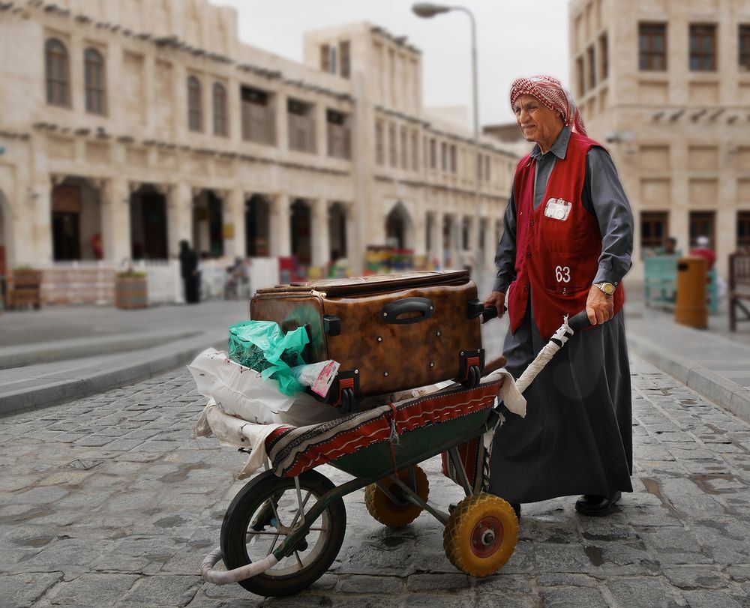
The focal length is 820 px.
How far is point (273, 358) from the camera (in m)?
2.947
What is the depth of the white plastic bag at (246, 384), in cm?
297.9
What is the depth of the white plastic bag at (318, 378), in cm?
277.0
